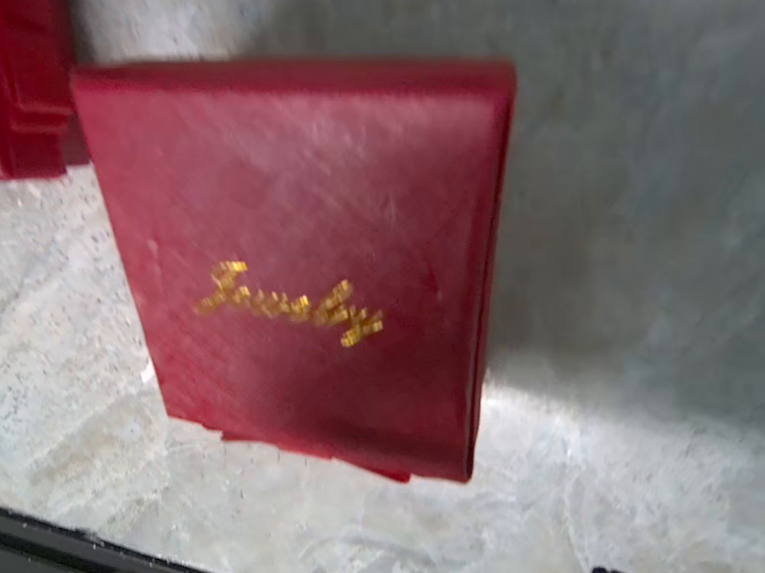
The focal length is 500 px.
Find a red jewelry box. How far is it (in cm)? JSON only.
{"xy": [300, 186], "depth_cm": 9.2}
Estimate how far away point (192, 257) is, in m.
0.106
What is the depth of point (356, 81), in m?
0.084
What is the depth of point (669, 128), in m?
0.116
